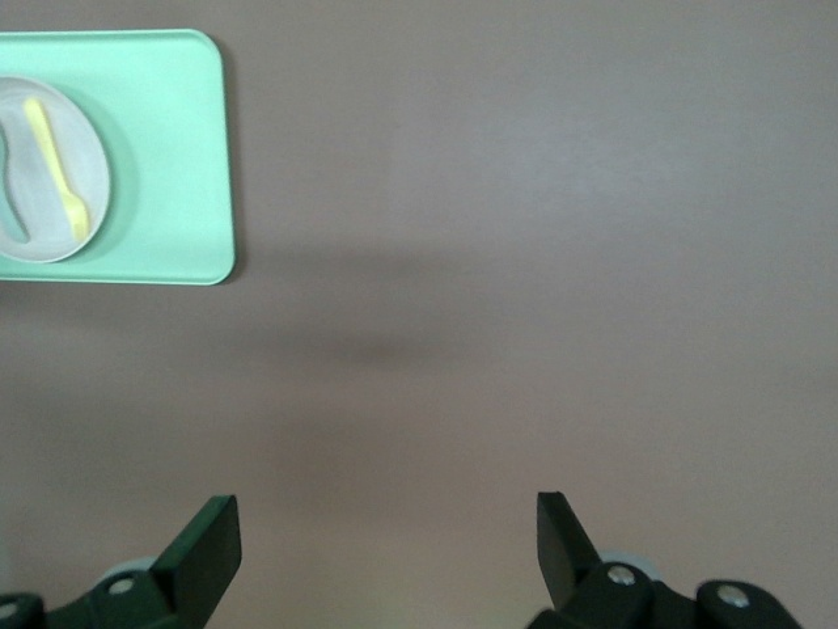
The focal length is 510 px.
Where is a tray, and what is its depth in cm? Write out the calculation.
Position in the image: (147, 88)
Edge pixels: (117, 32), (117, 281)
Apparent size = 281 - 32 = 249 px
Actual size: about 26.8 cm
Distance = focal length * actual size / apparent size = 510 * 26.8 / 249 = 54.9 cm
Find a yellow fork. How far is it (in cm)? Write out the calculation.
Position in the image: (33, 108)
Edge pixels: (30, 97), (85, 237)
Apparent size = sqrt((85 - 30)^2 + (237 - 97)^2) = 150 px
Actual size: about 15.7 cm
Distance = focal length * actual size / apparent size = 510 * 15.7 / 150 = 53.4 cm
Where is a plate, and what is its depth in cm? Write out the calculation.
Position in the image: (42, 235)
Edge pixels: (54, 89), (54, 261)
Apparent size = 261 - 89 = 172 px
Actual size: about 18.9 cm
Distance = focal length * actual size / apparent size = 510 * 18.9 / 172 = 56.0 cm
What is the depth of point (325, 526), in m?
0.635
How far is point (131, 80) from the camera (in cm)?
53.9
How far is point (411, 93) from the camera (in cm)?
51.4
